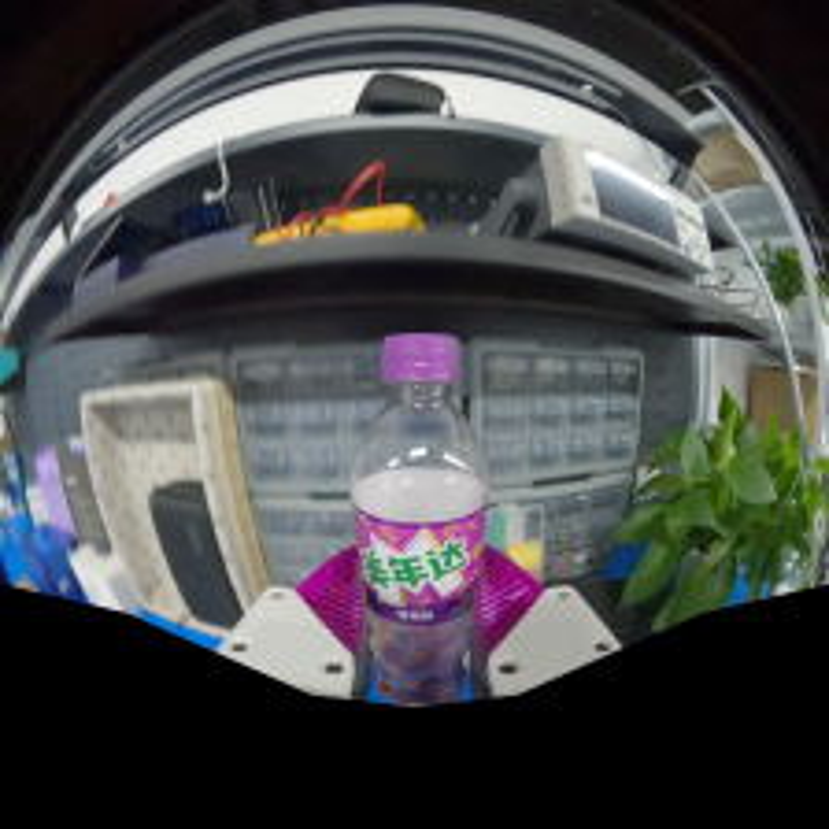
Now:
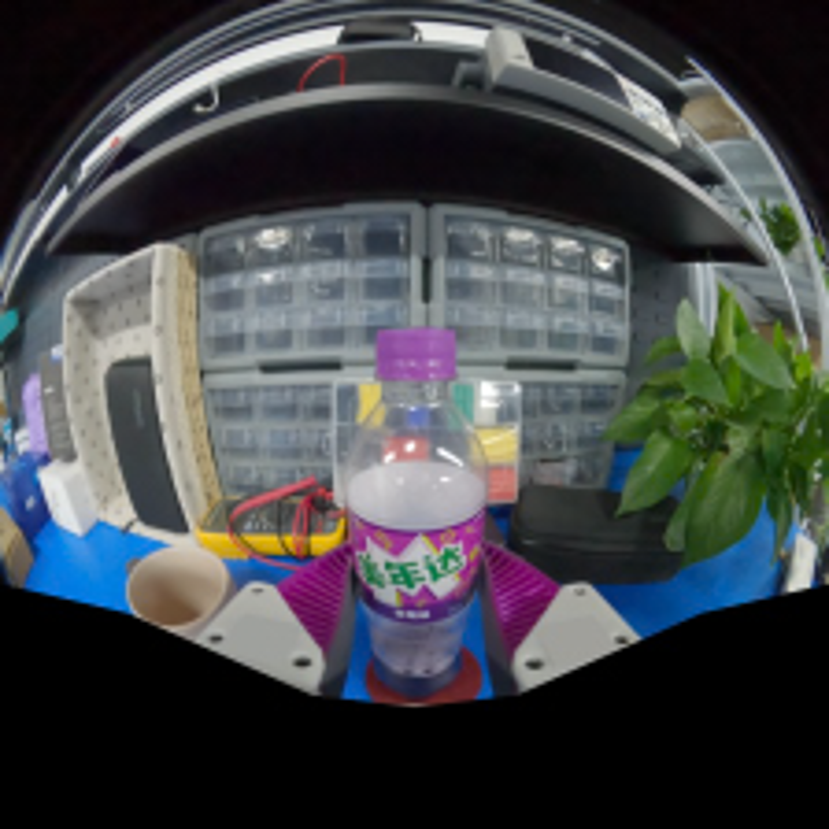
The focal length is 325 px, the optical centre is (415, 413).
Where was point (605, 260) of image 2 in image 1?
[622, 375]
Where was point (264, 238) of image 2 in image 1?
[303, 370]
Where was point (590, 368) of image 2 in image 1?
[602, 475]
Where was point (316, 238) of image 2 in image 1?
[358, 374]
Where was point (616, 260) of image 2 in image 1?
[632, 373]
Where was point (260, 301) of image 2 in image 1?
[304, 433]
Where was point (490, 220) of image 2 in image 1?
[524, 353]
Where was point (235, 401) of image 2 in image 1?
[285, 522]
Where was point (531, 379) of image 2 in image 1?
[552, 493]
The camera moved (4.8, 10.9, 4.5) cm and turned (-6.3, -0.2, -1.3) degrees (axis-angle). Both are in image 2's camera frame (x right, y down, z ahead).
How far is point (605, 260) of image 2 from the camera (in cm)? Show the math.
Same point in image 1: (622, 375)
Lens distortion: too large to triangulate
Depth by eye ≈ 33.2 cm
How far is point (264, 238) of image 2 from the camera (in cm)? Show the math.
Same point in image 1: (303, 370)
Lens distortion: too large to triangulate
Depth by eye ≈ 29.8 cm
